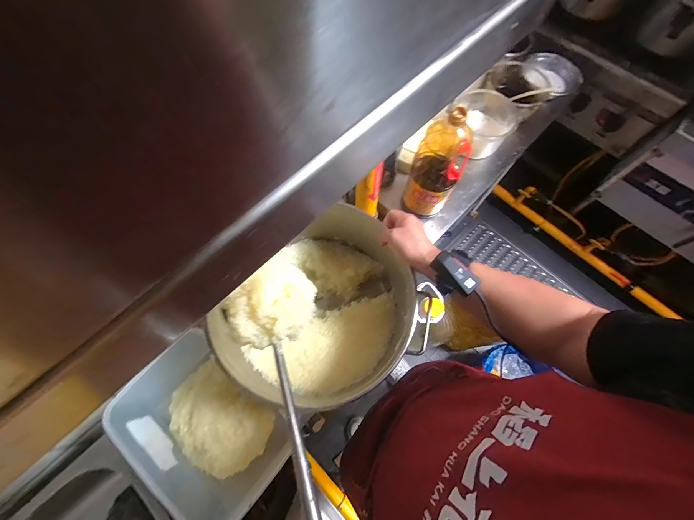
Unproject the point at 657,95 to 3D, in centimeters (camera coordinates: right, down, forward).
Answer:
(102.6, -54.5, 96.3)

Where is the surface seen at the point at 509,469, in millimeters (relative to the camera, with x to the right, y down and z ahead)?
(134, 172, 239)

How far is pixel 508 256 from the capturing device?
62.48 inches

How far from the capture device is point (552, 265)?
1.513 m

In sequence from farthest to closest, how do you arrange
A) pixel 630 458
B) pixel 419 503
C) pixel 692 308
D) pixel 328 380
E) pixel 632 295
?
pixel 632 295, pixel 692 308, pixel 328 380, pixel 419 503, pixel 630 458

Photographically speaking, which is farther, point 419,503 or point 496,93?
point 496,93

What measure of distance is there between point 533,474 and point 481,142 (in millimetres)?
803

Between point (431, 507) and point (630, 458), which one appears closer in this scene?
point (630, 458)

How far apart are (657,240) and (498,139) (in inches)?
36.09

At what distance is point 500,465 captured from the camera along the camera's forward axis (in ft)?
0.813

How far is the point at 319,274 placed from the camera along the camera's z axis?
69.1 centimetres

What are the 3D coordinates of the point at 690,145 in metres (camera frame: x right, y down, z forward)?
(1.032, -0.343, 0.875)

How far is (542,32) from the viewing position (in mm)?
1006

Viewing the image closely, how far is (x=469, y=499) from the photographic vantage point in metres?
0.253

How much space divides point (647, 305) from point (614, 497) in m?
1.732

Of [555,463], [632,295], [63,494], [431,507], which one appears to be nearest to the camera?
[555,463]

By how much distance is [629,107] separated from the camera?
1.049 meters

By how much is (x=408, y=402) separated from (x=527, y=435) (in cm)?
20.2

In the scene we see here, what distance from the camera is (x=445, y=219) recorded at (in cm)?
77.9

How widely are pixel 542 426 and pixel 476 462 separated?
0.222 feet

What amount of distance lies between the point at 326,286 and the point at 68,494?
0.817 meters

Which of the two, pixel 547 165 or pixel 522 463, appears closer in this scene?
pixel 522 463

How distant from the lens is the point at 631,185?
1.070m
